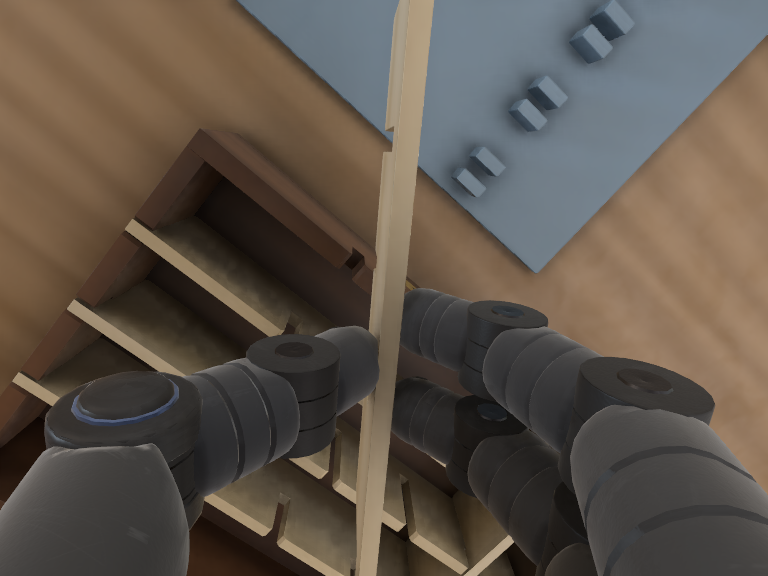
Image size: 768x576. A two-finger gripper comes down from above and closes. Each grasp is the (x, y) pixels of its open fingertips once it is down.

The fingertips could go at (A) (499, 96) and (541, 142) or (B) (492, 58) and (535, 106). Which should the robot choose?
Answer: A

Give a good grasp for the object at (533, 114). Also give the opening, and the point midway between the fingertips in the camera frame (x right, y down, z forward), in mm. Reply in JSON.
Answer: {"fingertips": [[497, 85], [547, 147]], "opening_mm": 42, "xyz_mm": [72, -89, 246]}

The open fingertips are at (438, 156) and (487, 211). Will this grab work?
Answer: Yes

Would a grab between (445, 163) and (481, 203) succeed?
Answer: Yes

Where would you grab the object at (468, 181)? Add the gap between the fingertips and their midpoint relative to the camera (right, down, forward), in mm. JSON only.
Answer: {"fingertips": [[439, 149], [491, 213]], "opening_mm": 45, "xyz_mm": [44, -57, 253]}

